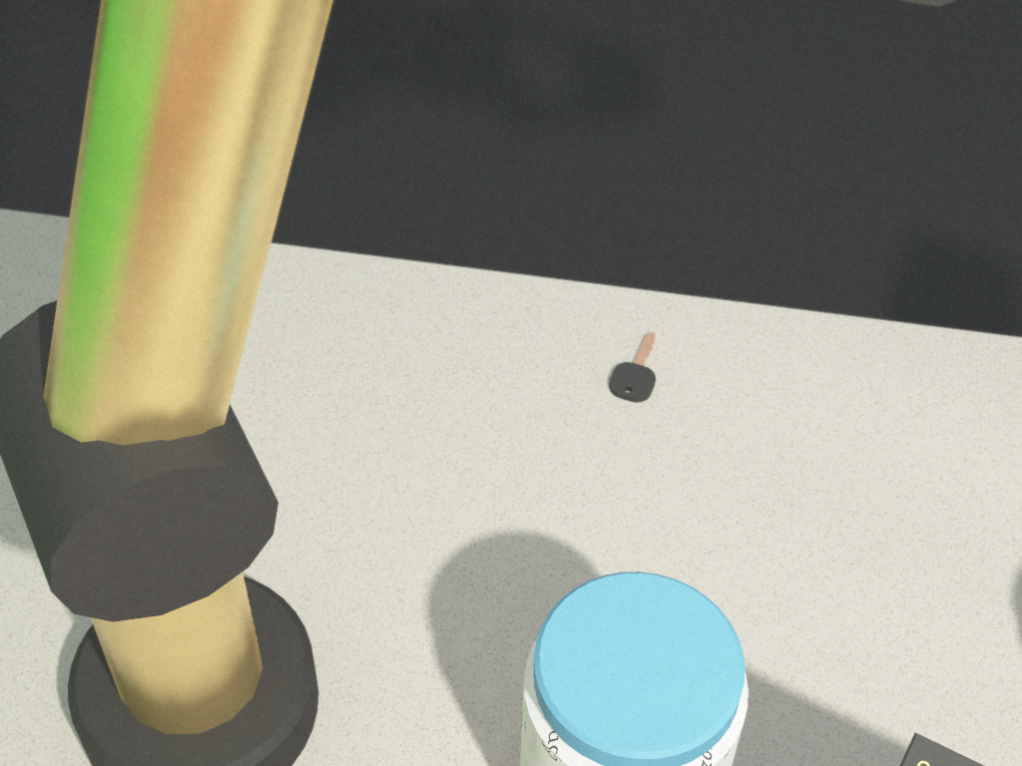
Weighing the jar at (634,678) against the key at (635,376) for camera distance, the nearer is the jar.
The direct distance between the key at (635,376) and the jar at (634,678) works out to 28 centimeters.
In camera coordinates, pixel (514,664) has a depth of 74 centimeters.
Pixel (239,412) lies at roughly 83 centimeters from the camera.
